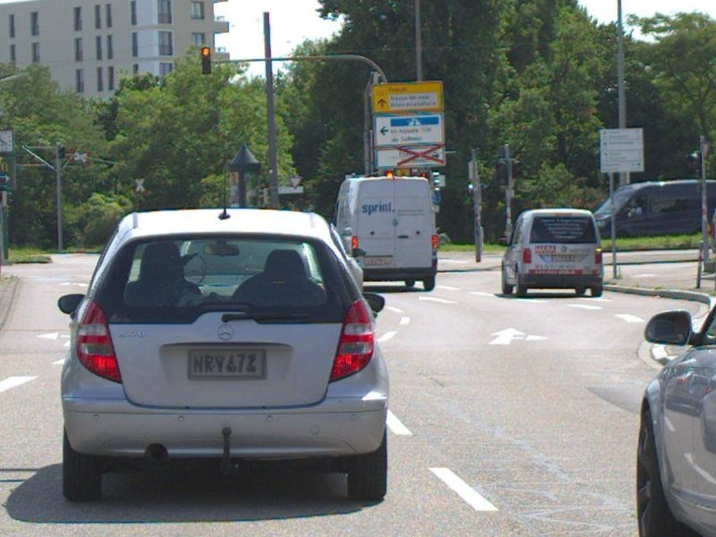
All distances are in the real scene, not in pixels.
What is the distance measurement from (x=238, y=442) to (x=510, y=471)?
337 cm

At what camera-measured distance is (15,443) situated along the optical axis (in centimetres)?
2100

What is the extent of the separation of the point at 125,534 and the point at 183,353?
1.39m

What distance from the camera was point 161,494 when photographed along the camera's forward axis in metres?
17.1

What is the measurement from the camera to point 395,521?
51.4 feet

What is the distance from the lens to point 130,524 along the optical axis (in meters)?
15.6

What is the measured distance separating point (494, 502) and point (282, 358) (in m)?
1.58

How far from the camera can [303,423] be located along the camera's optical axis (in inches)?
629

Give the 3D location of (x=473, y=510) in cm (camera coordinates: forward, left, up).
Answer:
(1638, -61, -126)

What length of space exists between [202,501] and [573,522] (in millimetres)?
2109

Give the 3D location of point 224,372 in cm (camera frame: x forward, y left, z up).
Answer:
(1604, 68, -54)

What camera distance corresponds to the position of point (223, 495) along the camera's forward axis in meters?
17.0

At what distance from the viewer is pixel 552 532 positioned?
1564cm

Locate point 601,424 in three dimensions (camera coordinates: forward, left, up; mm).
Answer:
(23657, -1837, -1172)

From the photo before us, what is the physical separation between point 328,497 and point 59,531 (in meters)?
2.33

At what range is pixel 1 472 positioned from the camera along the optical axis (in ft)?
60.6

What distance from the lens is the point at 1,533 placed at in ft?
49.6

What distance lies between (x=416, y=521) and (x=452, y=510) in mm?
710
